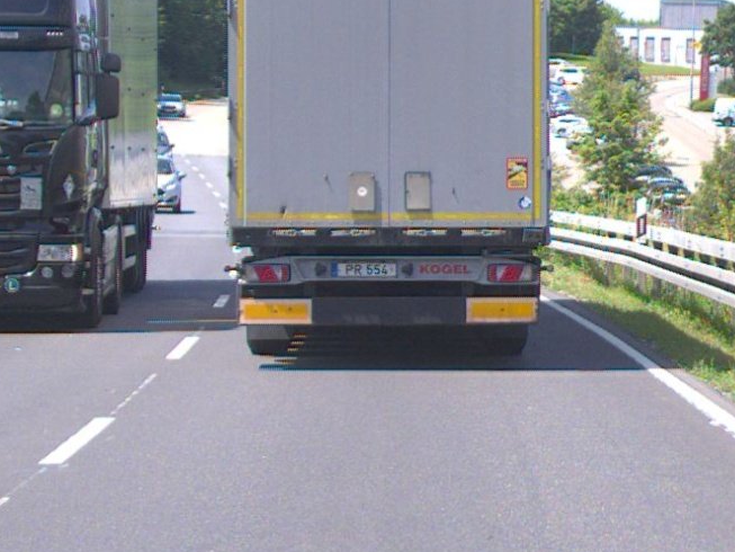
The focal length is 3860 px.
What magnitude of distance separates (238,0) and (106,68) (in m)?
10.4

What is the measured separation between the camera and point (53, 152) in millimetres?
38623

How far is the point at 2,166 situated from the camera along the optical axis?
127 ft

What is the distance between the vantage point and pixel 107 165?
3891 cm

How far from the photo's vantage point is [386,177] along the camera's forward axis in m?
29.9

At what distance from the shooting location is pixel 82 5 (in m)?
38.8

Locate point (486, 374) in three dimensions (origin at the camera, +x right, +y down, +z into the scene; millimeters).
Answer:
(941, 768, 30381)

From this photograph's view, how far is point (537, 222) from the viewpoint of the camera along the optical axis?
2987 centimetres

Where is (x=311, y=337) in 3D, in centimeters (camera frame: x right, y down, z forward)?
(-47, 50, 3225)

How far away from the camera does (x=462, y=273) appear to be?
3017 centimetres

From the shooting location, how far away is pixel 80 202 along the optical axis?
38.6 m

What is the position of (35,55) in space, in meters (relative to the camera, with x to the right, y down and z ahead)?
(-3.48, -2.30, 40.70)

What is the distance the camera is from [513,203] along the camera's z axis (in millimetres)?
29907

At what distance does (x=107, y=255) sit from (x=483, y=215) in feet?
31.8
